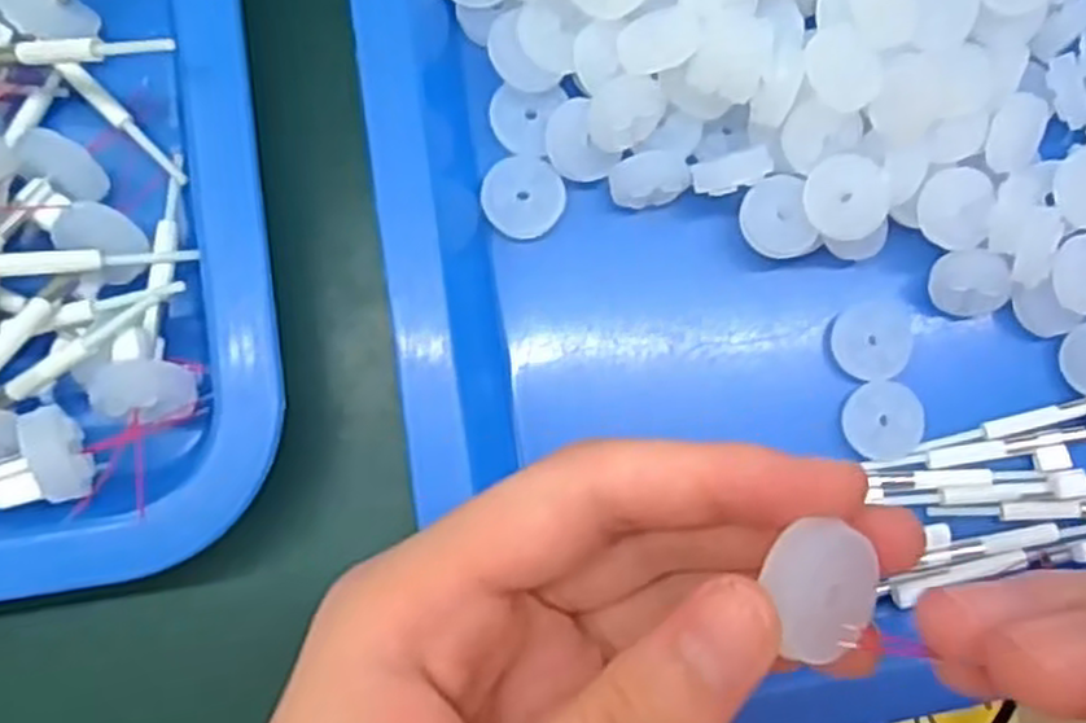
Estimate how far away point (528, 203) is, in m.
0.250
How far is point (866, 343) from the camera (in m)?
0.256
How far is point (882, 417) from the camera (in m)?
0.253
